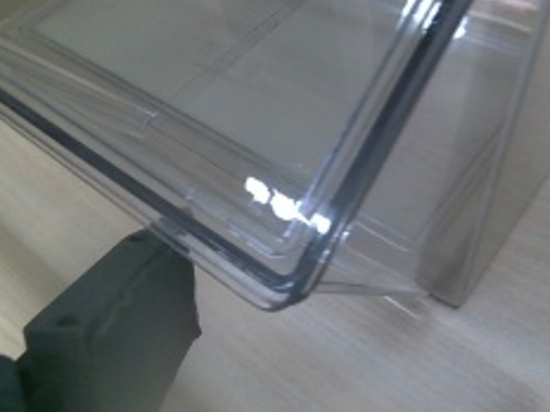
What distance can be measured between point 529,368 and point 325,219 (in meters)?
0.10

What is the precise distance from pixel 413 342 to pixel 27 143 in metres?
0.18

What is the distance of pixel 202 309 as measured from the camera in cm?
16.6

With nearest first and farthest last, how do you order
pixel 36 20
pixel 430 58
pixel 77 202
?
pixel 430 58
pixel 77 202
pixel 36 20

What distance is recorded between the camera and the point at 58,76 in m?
0.25

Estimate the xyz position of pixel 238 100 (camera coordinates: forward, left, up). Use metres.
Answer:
(0.218, 0.014, 0.044)

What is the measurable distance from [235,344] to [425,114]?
0.11m

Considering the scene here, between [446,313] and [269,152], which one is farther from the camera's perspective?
[269,152]

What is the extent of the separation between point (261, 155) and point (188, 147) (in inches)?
1.21

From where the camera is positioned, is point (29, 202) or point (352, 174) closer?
point (352, 174)

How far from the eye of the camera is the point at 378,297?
0.15 meters

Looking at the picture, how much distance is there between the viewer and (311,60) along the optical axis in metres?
0.22

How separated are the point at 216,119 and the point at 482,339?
13.2cm

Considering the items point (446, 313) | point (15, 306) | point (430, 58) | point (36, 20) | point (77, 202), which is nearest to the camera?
point (430, 58)

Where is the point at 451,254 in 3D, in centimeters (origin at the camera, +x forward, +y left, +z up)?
(13.7, -4.9, -1.3)

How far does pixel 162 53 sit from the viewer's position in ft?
0.81

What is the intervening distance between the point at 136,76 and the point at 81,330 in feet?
0.63

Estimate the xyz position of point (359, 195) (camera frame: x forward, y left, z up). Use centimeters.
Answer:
(6.9, -1.2, 0.1)

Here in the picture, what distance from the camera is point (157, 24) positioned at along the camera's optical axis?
26.1 cm

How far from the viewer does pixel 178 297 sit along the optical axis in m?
0.09

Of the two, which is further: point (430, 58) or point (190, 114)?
point (190, 114)

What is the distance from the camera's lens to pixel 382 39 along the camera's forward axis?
0.22 metres

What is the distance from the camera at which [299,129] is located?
20.1 cm
